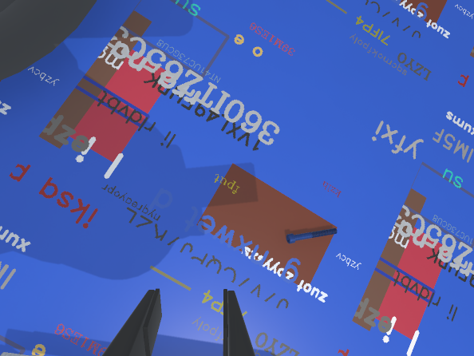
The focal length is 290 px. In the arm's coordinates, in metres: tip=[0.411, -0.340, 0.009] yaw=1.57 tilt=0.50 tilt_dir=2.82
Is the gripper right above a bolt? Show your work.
Bolt: at (310, 235)
Going straight down, the gripper lands at: (186, 280)
Gap right in the picture ≈ 0.058 m
Gap up in the picture ≈ 0.021 m
Picture right, in the arm's axes = (cos(yaw), sin(yaw)) = (cos(1.57), sin(1.57)) = (0.001, 1.000)
Picture up, in the arm's axes = (-sin(yaw), cos(yaw)) = (-1.000, 0.001)
Move = gap right × picture right + gap up × picture up = 0.058 × (0.001, 1.000) + 0.021 × (-1.000, 0.001) = (-0.021, 0.058) m
Target = tip + move = (0.411, -0.340) + (-0.021, 0.058) = (0.390, -0.282) m
Distance to move = √((-0.021)² + 0.058²) = 0.062 m
Lined up (within 0.02 m)? 0.062 ≥ 0.02, so no
